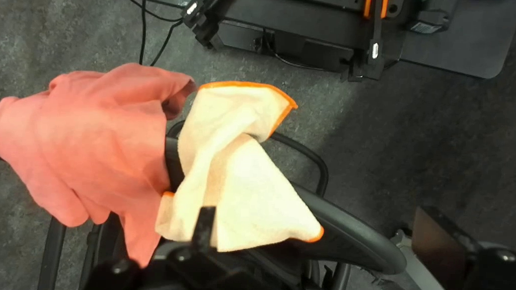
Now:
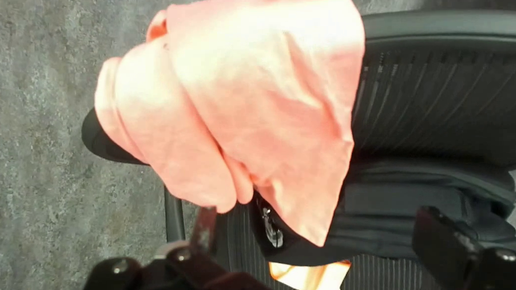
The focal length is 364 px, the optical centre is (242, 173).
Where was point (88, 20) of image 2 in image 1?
[71, 11]
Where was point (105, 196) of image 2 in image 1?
hidden
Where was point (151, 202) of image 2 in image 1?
hidden
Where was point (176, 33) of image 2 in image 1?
[49, 104]
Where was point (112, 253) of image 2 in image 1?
[21, 225]
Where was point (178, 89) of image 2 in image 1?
[37, 140]
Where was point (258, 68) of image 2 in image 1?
[90, 145]
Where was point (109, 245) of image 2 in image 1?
[21, 216]
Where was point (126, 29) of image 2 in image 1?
[103, 31]
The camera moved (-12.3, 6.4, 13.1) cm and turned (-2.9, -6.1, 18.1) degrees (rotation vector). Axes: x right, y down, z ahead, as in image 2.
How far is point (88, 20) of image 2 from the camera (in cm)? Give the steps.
In image 1: (71, 11)
Lens distortion: small
Corrected for the turn = (71, 11) rotated by (2.9, 6.1, -18.1) degrees = (70, 51)
Shift in y = 51 - 20 = 31 px
Pixels from centre = 51 - 173 = -122 px
Depth = (focal length * move down - pixels from centre * move ahead) / shift = (364 * 6.4 - (-122) * 13.1) / 31 = (2329.6 - (-1598.2)) / 31 = 3927.8 / 31 = 126.7 cm
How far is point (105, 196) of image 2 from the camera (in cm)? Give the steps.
In image 1: hidden, so can't triangulate
Estimated depth: about 140.2 cm
